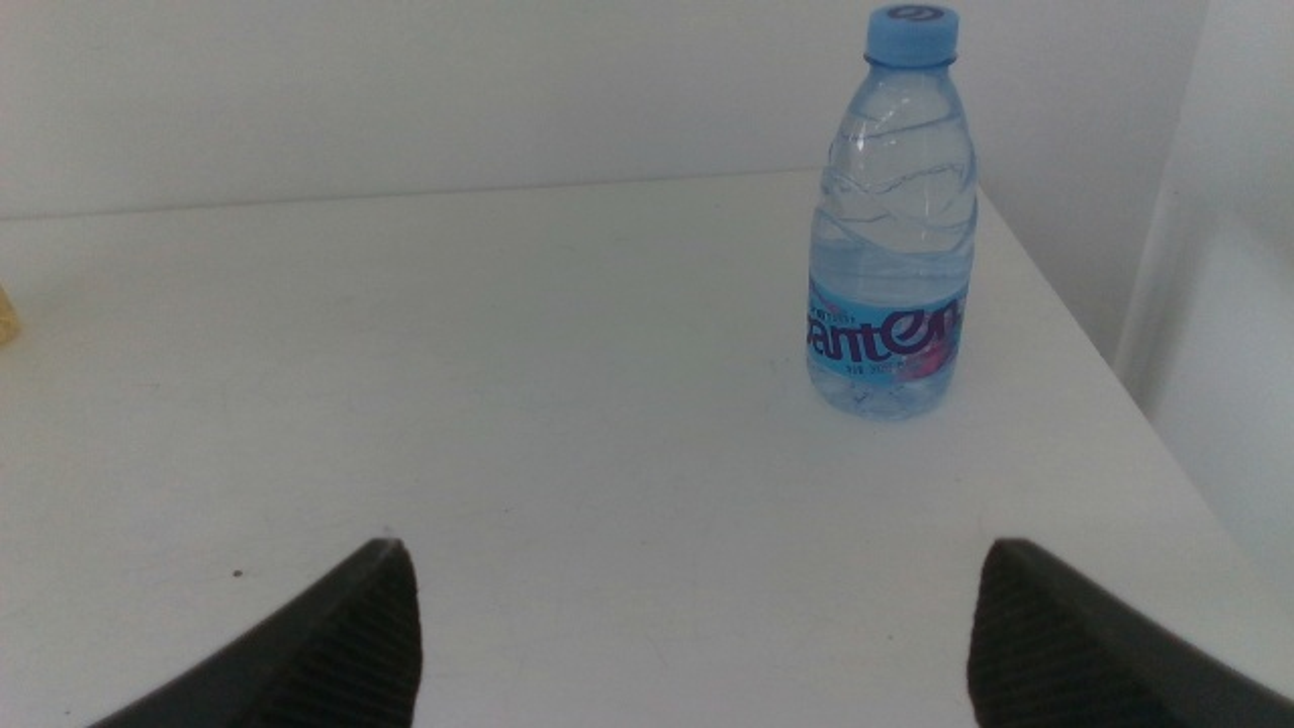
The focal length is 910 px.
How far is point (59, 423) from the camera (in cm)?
43.5
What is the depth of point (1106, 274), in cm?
69.1
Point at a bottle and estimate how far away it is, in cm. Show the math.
Pixel: (892, 253)
Edges: (820, 204), (975, 219)
Size in the image = sqrt((975 - 820)**2 + (219 - 204)**2) = 156 px
Actual size ~ 6.1 cm
Depth = focal length * actual size / size in the image = 910 * 6.1 / 156 = 35.6 cm
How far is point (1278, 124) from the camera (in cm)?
51.7
